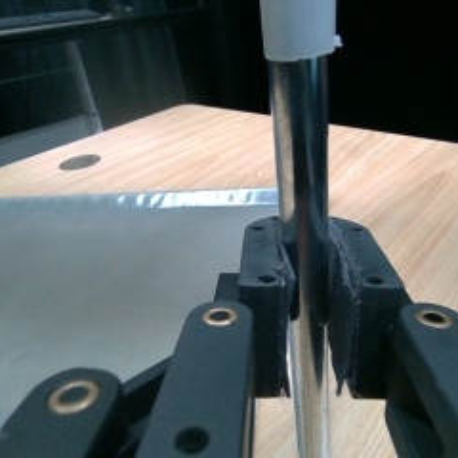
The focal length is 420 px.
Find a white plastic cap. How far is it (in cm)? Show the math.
Pixel: (296, 27)
Edges: (262, 31), (334, 31)
Size in pixels = 334 - 262 = 72 px
Actual size ≈ 1.3 cm
Distance = focal length · actual size / size in pixels = 420 · 1.3 / 72 = 7.6 cm
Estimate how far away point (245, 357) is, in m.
0.062
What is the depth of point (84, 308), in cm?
27.4
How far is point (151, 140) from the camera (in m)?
0.565
